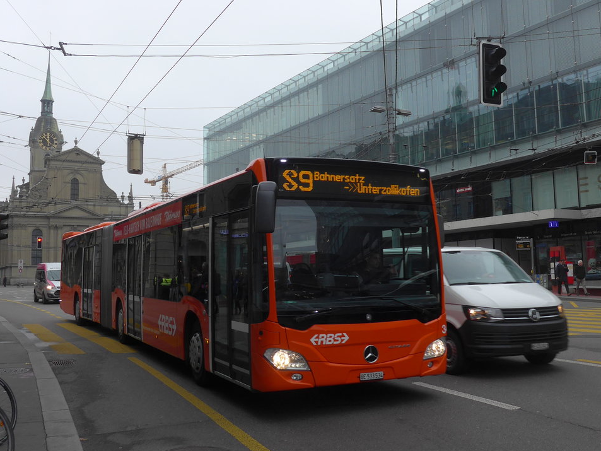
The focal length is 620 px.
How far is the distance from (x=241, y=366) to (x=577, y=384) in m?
4.22

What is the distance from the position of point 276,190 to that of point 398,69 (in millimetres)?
36593

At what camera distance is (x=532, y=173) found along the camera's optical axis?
35722 mm

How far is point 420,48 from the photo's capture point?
121ft

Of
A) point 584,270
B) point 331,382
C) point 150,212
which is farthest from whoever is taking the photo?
point 584,270

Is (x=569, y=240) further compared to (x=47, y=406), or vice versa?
(x=569, y=240)

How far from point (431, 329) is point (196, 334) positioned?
3.18 metres

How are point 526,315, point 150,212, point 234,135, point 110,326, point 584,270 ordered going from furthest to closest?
point 234,135 > point 584,270 > point 110,326 > point 150,212 > point 526,315

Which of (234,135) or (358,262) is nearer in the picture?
(358,262)

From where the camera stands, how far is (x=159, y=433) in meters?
6.04

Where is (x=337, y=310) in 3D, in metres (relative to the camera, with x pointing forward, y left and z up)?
(6.40, -0.38, -0.88)

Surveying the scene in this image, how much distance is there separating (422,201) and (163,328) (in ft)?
15.9

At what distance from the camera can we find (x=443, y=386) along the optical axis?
25.6ft

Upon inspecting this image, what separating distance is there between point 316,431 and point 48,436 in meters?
2.56

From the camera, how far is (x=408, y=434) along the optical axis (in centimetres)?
566

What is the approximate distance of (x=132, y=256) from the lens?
1226cm

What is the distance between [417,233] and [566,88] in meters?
29.0

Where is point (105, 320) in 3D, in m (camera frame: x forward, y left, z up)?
(15.05, 4.73, -2.30)

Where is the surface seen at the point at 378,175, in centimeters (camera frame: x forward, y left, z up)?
(712, -90, 57)

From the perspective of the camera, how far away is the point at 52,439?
5.82m

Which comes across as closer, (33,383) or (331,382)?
(331,382)

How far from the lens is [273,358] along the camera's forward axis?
6225 millimetres

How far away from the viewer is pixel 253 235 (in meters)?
6.53
